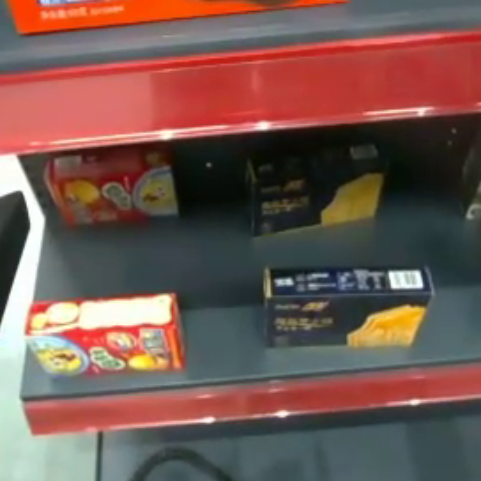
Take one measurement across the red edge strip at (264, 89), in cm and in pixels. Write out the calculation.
Real size ≈ 3.8 cm
Endpoints: (261, 50), (268, 127)
Size in the image = √((268 − 261)² + (127 − 50)²) = 77 px
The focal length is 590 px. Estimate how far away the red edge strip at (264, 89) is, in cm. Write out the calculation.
Depth = focal length × real size ÷ size in the image = 590 × 3.8 ÷ 77 = 29.1 cm
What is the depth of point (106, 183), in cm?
70.2
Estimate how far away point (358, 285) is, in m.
0.57
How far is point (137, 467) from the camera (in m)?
0.96
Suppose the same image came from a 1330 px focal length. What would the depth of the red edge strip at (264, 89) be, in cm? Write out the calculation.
Depth = focal length × real size ÷ size in the image = 1330 × 3.8 ÷ 77 = 65.6 cm
